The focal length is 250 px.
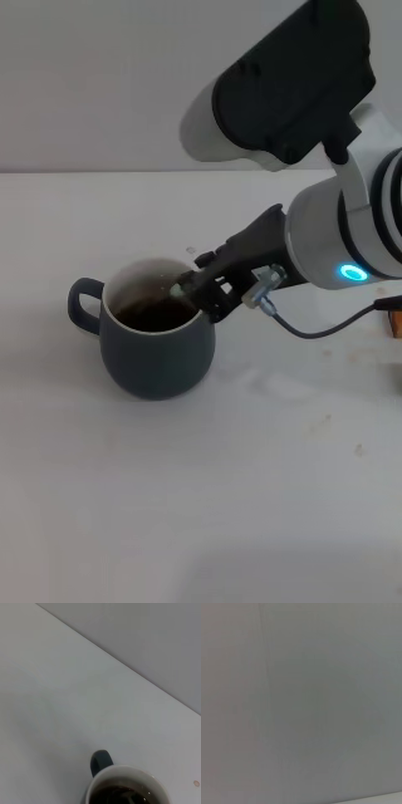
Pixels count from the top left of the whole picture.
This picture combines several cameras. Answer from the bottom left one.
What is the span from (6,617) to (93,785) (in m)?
0.482

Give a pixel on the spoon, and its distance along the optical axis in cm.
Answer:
(128,797), 27.5 cm

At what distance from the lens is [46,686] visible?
439 mm

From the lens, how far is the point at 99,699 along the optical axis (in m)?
0.432

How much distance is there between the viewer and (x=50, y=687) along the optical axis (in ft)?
1.438

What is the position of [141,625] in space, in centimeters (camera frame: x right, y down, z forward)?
(6.7, -13.1, 43.0)

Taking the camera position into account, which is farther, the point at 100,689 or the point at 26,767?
the point at 100,689

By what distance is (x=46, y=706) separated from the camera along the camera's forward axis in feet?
1.335

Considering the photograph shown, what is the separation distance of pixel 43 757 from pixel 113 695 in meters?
0.165

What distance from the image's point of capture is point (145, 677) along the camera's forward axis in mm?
483

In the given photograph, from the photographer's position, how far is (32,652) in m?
0.500

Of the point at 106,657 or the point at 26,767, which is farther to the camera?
the point at 106,657

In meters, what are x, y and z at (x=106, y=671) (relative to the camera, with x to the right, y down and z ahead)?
(0.011, -0.061, 0.484)

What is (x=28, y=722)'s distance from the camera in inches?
15.00

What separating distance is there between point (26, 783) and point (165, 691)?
0.929 ft

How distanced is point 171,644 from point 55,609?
1.023 feet

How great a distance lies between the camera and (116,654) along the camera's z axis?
51.1cm

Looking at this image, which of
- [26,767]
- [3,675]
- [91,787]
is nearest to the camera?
[91,787]
